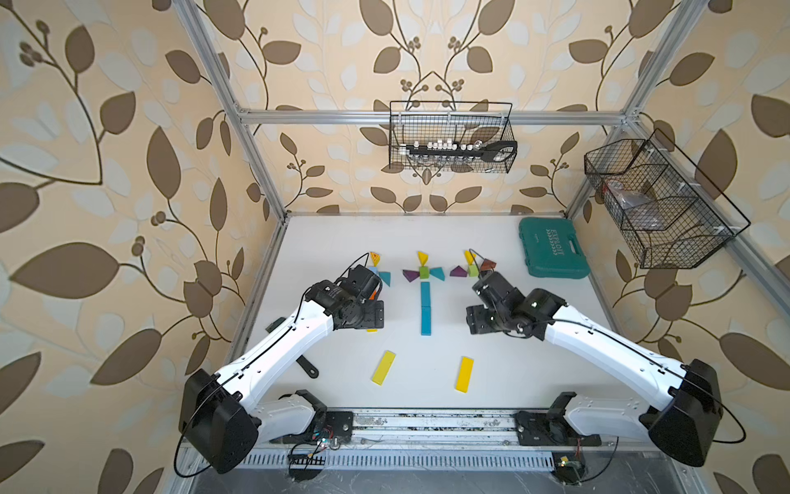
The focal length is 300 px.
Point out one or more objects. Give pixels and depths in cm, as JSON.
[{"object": "purple triangular prism block", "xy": [410, 275], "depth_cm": 103.4}, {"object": "yellow-green rectangular block", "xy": [385, 365], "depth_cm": 85.8}, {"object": "green plastic tool case", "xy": [551, 248], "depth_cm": 105.7}]
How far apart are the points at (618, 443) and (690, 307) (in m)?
0.373
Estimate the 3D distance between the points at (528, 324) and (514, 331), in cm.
3.8
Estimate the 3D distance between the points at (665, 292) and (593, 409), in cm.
45.4
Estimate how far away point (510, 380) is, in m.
0.834
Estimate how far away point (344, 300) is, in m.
0.545
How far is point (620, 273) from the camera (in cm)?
99.6
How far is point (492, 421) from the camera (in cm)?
76.7
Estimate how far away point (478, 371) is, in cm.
84.4
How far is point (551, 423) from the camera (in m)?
0.667
